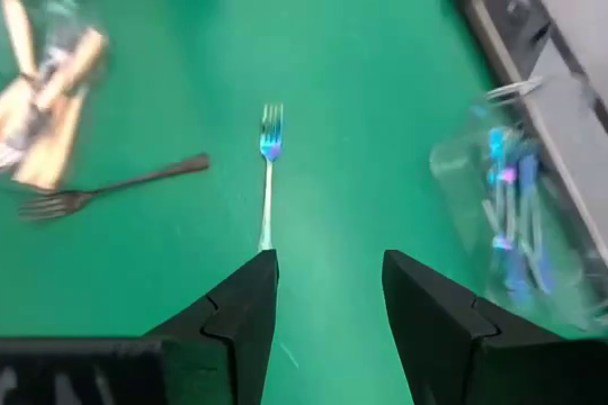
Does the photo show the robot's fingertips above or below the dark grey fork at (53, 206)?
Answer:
Below
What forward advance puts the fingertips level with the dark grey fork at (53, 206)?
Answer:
0.283 m
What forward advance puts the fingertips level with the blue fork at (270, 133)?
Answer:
0.373 m
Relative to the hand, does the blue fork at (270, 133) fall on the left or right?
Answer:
Left
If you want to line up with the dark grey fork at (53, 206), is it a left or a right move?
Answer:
Left
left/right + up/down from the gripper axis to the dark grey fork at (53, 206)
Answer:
Left: 0.277 m / down: 0.089 m
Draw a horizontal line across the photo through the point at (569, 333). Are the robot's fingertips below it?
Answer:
No
